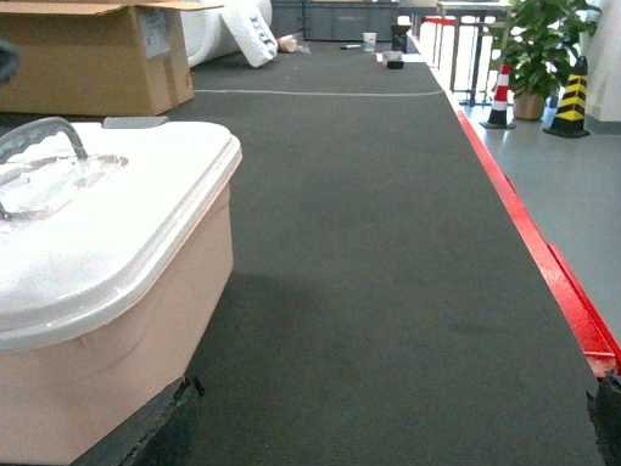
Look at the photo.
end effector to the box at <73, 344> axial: 12.9 centimeters
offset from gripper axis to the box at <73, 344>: 15.8 centimeters to the left; 8.9 centimeters down
